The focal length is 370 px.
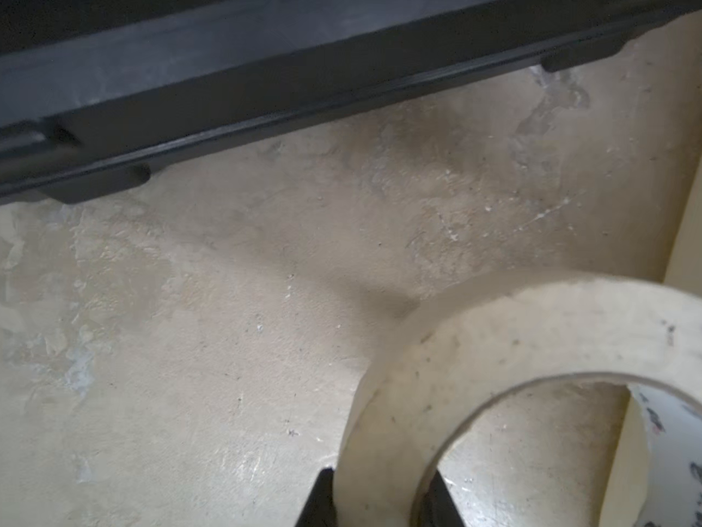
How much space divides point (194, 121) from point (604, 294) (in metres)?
0.140

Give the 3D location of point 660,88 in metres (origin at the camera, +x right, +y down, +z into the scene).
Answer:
(0.167, -0.088, 0.187)

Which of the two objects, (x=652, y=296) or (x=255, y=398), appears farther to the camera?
(x=255, y=398)

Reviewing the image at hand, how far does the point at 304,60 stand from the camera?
0.125 m

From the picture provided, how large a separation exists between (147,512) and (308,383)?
10.0 cm

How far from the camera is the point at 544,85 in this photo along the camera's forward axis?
0.619 ft

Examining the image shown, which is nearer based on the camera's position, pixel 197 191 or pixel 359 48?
pixel 359 48

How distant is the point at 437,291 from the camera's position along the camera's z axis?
186 mm

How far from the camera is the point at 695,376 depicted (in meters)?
0.067

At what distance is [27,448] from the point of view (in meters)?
0.189

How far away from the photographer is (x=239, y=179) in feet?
0.623

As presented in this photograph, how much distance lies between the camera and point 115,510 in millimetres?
188

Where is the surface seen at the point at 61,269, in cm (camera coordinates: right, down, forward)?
(-13.9, 0.3, 19.0)

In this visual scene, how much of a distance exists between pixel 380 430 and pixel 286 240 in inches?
5.02

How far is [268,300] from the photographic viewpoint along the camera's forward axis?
0.188m

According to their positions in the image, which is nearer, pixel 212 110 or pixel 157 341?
pixel 212 110

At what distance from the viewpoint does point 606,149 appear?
187mm

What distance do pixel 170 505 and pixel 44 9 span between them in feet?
0.642

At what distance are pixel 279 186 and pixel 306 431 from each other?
0.117 m

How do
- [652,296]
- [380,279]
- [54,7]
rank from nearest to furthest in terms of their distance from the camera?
[652,296] → [54,7] → [380,279]

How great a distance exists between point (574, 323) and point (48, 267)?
0.226 metres

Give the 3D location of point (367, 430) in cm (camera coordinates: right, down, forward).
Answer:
(0.4, 3.3, 7.6)

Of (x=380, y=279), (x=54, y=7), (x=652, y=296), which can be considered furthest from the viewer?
(x=380, y=279)
